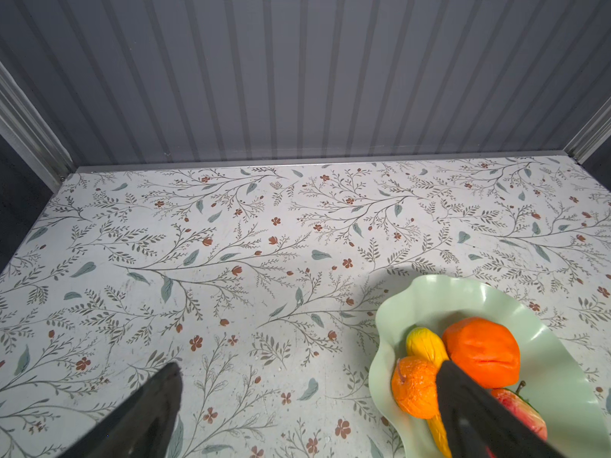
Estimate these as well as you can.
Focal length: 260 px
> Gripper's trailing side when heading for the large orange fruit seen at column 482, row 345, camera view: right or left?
left
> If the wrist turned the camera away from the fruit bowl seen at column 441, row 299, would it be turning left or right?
left
